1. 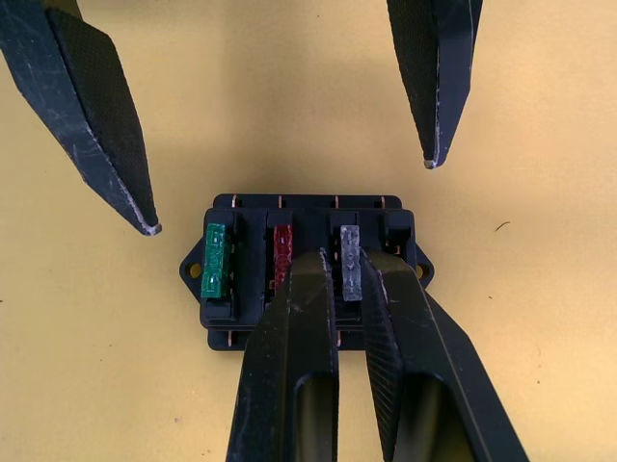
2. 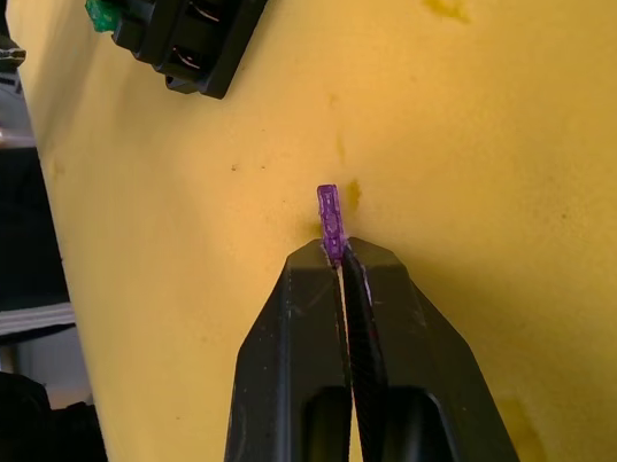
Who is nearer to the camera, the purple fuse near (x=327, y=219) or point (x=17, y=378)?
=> The purple fuse near (x=327, y=219)
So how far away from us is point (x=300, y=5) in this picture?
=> 4.7 inches
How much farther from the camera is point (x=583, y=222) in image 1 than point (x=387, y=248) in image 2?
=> 1.5 inches
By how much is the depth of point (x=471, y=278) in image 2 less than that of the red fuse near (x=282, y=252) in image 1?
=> 1.5 inches
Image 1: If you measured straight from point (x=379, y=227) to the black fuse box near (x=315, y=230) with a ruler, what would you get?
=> 0.8 inches
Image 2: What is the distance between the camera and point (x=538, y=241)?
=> 2.9 inches
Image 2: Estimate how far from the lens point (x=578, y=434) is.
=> 2.7 inches
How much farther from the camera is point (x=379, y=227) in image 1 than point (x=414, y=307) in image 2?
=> 1.8 inches
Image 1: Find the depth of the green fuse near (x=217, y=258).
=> 4.4 inches
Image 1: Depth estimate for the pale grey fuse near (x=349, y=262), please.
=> 4.3 inches
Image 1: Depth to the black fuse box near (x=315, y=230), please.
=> 4.9 inches
